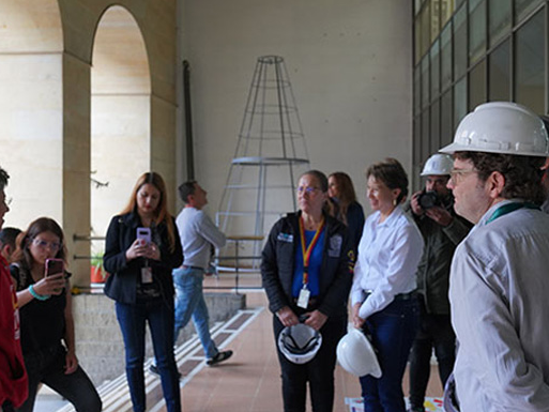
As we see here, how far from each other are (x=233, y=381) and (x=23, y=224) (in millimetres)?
5083

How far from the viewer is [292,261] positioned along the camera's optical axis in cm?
363

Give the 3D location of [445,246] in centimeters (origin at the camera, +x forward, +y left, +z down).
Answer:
(401, -108, 26)

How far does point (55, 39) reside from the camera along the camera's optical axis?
30.0ft

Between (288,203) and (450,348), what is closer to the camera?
(450,348)

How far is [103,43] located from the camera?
12.6 metres

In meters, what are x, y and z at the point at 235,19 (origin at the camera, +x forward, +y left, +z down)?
(15.17, 0.90, -4.37)

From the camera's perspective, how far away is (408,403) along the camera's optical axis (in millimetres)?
4495

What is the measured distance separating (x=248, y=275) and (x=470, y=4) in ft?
23.4

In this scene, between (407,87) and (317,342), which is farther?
(407,87)

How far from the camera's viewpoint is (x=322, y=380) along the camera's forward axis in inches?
141

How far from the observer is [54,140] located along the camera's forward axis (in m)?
9.23

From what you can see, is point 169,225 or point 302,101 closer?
point 169,225

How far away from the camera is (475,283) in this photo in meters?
1.42

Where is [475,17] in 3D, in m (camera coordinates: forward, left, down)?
(9.02, -2.86, -2.67)

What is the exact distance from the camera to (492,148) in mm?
1528

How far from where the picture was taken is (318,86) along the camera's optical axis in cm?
1509

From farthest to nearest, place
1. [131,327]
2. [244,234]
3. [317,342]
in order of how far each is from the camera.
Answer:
[244,234]
[131,327]
[317,342]

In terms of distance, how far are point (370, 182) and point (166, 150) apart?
36.5 ft

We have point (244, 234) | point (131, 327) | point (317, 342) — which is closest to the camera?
point (317, 342)

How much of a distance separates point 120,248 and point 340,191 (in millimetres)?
2109

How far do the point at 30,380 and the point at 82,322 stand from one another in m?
6.06

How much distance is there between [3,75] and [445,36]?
7216 millimetres
